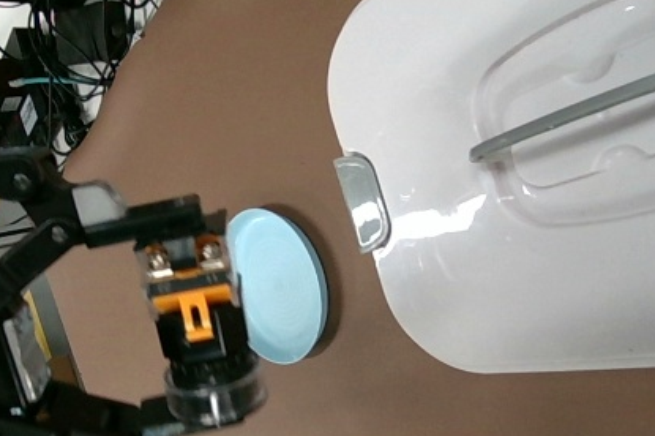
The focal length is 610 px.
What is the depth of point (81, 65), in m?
1.008
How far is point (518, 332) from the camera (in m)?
0.334
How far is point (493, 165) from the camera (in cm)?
32.7
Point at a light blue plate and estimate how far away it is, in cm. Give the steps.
Location: (283, 285)
Edges: (266, 210), (297, 358)
Span in pixels = √((297 − 266)² + (358 − 210)²) = 151 px
Real span ≈ 17.4 cm
Depth = focal length × real span ÷ span in pixels = 610 × 17.4 ÷ 151 = 70.3 cm
